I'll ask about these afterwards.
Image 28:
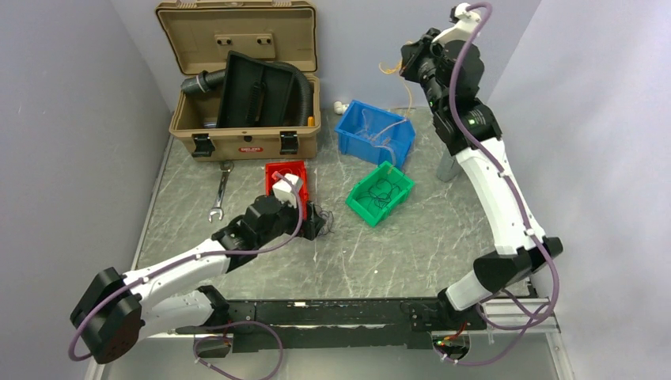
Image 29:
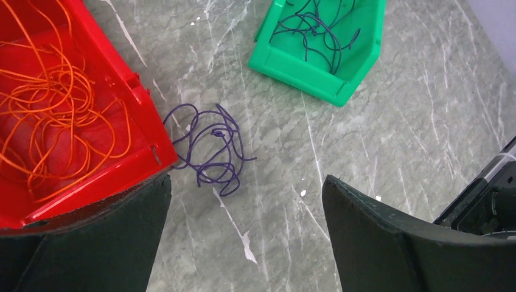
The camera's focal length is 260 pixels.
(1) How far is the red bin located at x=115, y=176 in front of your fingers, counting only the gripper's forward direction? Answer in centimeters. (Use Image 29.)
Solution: 2.6 centimetres
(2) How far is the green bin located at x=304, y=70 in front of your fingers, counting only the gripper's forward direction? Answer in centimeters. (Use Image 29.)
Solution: 16.0 centimetres
